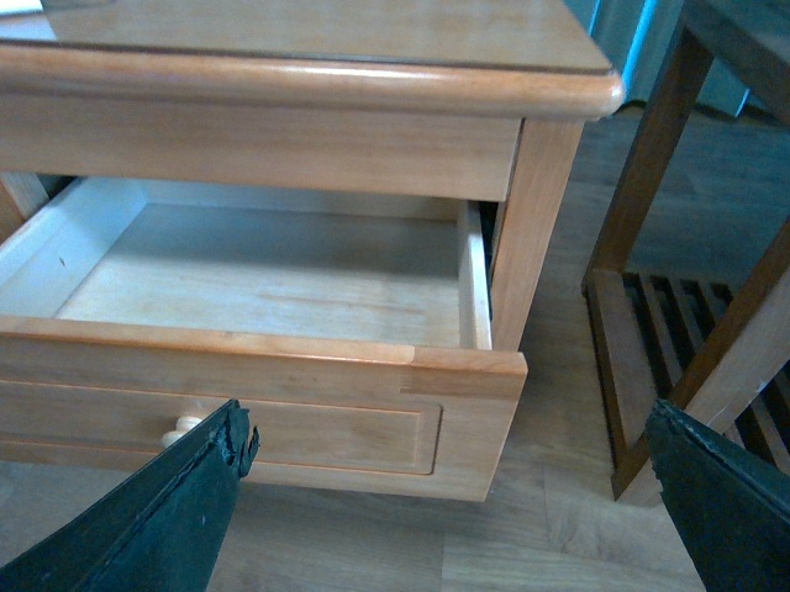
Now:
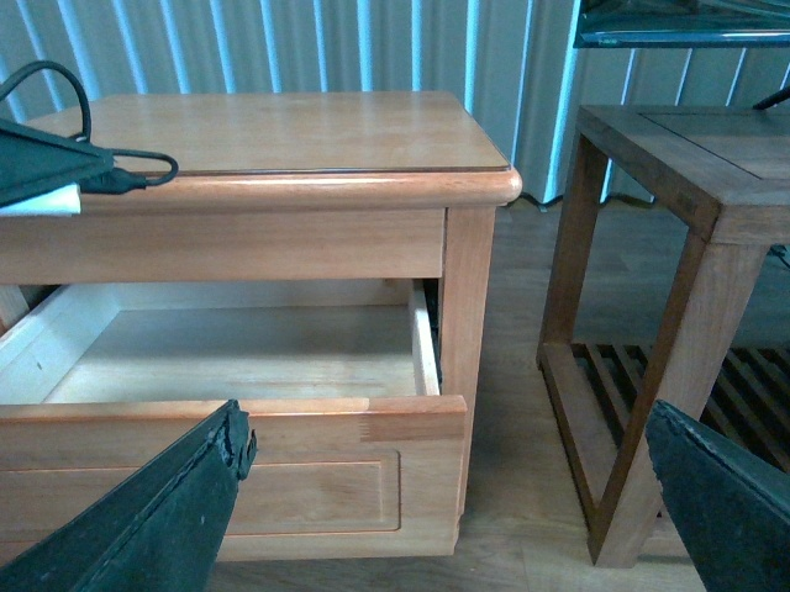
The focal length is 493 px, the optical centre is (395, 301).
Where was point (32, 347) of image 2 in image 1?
[54, 241]
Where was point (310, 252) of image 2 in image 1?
[355, 160]
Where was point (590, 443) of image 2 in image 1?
[630, 381]
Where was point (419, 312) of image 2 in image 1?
[472, 237]
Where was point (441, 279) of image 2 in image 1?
[503, 202]
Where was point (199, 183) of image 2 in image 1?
[228, 65]
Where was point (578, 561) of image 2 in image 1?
[599, 495]
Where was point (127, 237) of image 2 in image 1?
[146, 127]
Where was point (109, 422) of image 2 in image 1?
[125, 346]
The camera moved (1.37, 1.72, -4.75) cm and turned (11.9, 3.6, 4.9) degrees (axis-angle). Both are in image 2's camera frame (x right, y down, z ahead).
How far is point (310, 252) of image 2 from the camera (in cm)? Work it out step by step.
Same point in image 1: (355, 160)
Lens distortion: small
Without the rotation = (355, 160) rotated by (-11.9, -3.6, -4.9) degrees = (318, 270)
Parallax in y = 270 - 252 = 18 px
Pixels from centre = 270 - 301 = -31 px
Depth = (focal length × move down - pixels from centre × move ahead) / parallax = (493 × 1.72 - (-31) × (-4.75)) / 18 = (847.96 - 147.25) / 18 = 700.71 / 18 = 38.9 cm
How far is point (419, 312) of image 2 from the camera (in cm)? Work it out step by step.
Same point in image 1: (472, 237)
Lens distortion: small
Without the rotation = (472, 237) rotated by (-11.9, -3.6, -4.9) degrees = (439, 335)
Parallax in y = 335 - 312 = 23 px
Pixels from centre = 335 - 301 = 34 px
Depth = (focal length × move down - pixels from centre × move ahead) / parallax = (493 × 1.72 - 34 × (-4.75)) / 23 = (847.96 - (-161.5)) / 23 = 1009.46 / 23 = 43.9 cm
